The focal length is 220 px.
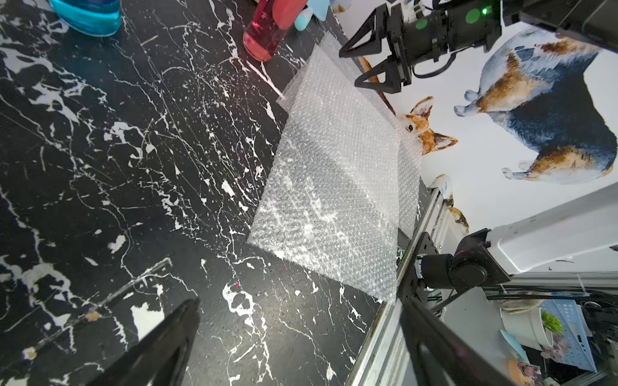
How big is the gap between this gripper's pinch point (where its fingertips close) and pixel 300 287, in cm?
20.5

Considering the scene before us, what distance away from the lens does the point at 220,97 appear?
296 millimetres

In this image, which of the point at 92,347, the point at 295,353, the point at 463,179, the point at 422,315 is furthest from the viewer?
the point at 463,179

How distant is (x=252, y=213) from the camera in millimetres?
275

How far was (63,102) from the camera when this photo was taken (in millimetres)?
195

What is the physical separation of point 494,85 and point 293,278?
0.620 meters

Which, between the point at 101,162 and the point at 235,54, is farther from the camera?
the point at 235,54

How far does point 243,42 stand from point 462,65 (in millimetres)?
524

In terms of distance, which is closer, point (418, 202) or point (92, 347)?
point (92, 347)

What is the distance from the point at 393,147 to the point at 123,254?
0.561 m

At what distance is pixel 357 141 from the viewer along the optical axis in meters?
0.466

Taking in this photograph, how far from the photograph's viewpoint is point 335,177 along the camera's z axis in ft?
1.287

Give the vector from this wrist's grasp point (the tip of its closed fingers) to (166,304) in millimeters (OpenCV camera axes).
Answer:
(-125, 49, 104)

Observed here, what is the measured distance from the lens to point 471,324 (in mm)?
544

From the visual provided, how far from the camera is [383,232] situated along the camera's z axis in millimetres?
437

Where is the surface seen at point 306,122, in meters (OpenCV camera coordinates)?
(0.007, -0.111, 0.385)

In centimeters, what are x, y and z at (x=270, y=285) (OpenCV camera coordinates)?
(-3.9, 11.0, 26.3)

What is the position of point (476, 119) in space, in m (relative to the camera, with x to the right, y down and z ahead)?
(0.449, -0.167, 0.554)

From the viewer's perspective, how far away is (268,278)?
0.869ft

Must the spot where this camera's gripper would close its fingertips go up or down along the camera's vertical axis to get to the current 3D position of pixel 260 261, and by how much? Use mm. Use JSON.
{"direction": "down", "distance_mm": 33}

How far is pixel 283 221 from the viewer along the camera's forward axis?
0.300 m

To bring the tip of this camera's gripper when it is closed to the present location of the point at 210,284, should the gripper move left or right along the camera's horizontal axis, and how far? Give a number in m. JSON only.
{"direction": "left", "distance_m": 0.095}

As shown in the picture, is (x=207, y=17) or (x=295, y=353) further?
(x=207, y=17)

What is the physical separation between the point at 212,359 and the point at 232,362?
2.1 cm

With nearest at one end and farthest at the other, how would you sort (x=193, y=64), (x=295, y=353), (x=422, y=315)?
1. (x=422, y=315)
2. (x=295, y=353)
3. (x=193, y=64)

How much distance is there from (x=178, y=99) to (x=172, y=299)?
20.8 centimetres

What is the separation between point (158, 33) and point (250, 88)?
12.3 cm
